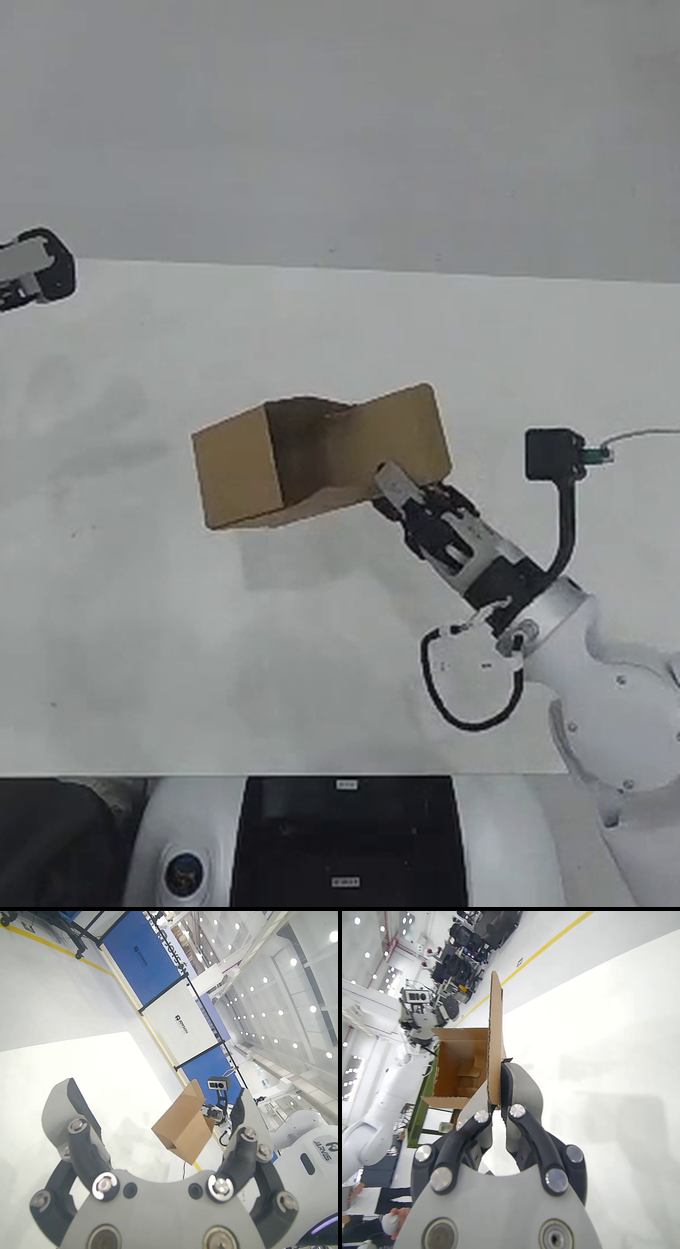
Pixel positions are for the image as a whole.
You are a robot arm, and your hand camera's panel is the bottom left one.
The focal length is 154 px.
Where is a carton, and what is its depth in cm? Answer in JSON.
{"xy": [186, 1129], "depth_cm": 28.5}
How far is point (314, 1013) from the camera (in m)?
4.002
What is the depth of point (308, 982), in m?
3.698
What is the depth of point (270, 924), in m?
3.105
